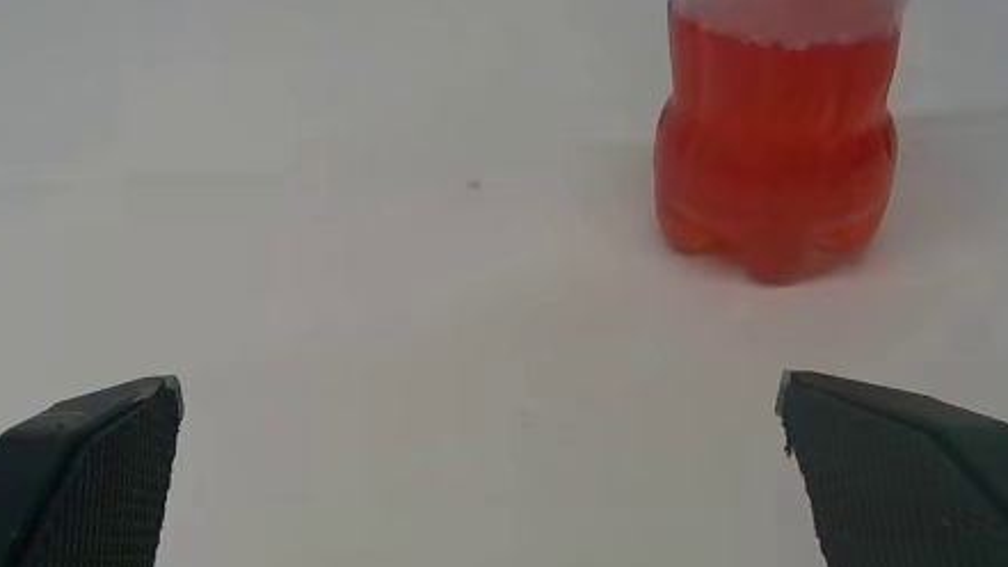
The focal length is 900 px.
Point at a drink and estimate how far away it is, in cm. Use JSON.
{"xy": [773, 142], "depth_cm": 20.8}
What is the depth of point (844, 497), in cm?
8.9
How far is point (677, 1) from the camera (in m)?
0.209
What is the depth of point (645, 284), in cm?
23.2
